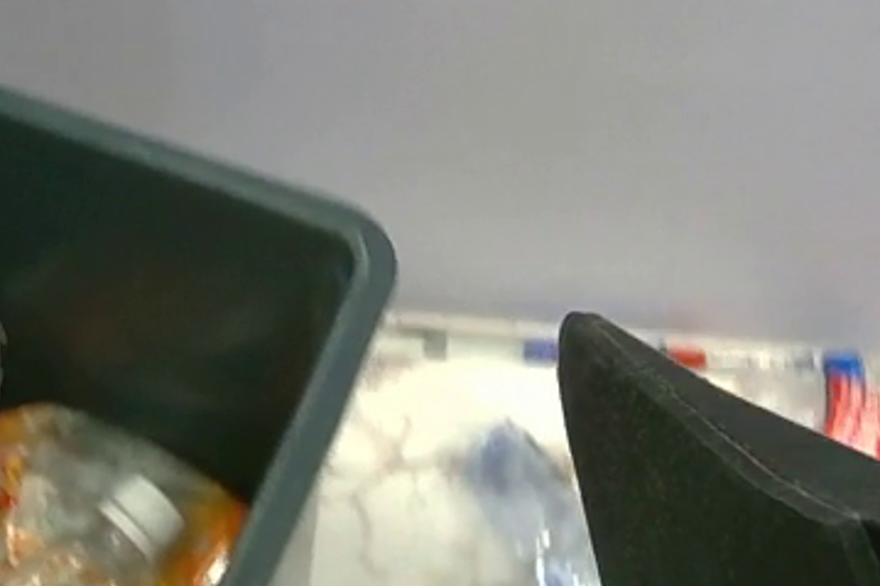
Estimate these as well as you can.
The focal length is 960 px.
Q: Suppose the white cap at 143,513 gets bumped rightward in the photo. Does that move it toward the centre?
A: Yes.
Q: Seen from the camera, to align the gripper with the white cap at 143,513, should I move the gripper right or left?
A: Left.
